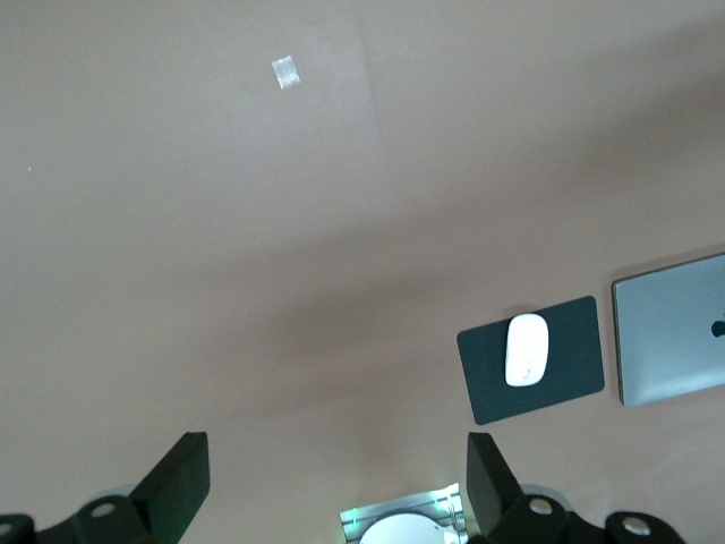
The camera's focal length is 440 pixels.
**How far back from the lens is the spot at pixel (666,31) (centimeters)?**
52.4

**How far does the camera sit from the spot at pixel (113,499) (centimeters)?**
10.9

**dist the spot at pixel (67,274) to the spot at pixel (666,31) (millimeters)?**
799

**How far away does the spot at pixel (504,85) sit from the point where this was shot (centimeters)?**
52.9

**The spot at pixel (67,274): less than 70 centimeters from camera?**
Yes

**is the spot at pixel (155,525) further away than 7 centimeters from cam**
Yes

